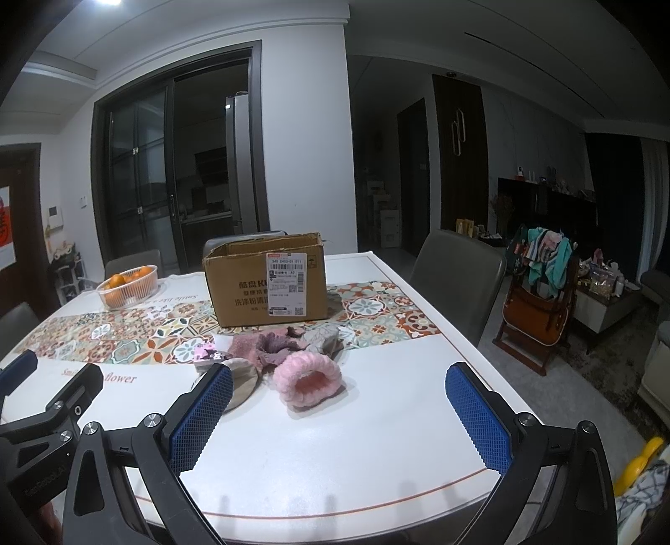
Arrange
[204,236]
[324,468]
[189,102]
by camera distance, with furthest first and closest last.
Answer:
[204,236]
[189,102]
[324,468]

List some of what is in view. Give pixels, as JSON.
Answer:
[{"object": "pink fluffy ring", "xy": [308, 380]}]

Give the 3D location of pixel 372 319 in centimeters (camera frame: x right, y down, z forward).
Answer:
(6.6, 6.1, 50.4)

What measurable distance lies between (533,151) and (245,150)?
3455 millimetres

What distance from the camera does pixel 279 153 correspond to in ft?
4.885

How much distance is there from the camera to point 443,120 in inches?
84.93

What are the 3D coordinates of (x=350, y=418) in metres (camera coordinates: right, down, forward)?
(0.014, 0.157, 0.286)

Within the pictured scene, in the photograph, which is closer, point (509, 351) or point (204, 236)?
point (509, 351)

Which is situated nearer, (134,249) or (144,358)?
(144,358)

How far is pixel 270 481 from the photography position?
0.203m

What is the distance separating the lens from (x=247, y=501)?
0.178 meters

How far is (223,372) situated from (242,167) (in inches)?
74.46

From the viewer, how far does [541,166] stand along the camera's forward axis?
241.8 cm

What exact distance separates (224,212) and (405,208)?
2630mm

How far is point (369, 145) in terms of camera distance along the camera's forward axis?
147.55 inches

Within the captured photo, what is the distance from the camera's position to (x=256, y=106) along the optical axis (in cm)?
133.9

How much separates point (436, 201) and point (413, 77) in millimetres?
1566

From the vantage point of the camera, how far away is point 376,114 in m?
3.317
